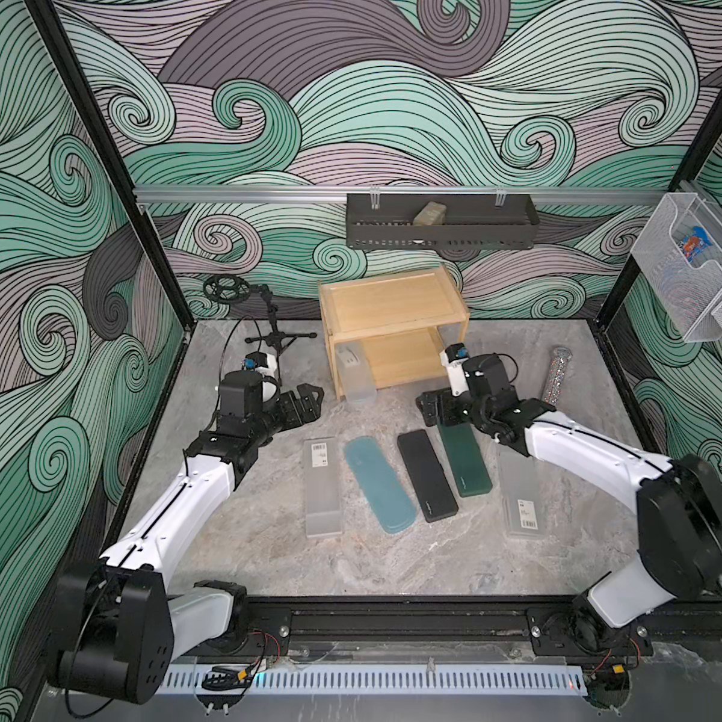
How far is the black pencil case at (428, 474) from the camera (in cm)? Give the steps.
Physical size ≈ 19.4 cm
Endpoints: (413, 430), (443, 517)
Size in the image = √((443 - 413)² + (517 - 430)²) = 92 px
Focal length ≈ 440 px
Depth = focal length · physical size / size in the image = 440 · 19.4 / 92 = 92.8 cm
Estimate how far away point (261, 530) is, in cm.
86.6
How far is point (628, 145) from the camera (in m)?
0.903
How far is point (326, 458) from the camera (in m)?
0.937
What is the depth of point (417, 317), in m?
0.947
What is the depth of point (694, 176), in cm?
91.8
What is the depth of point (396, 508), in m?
0.895
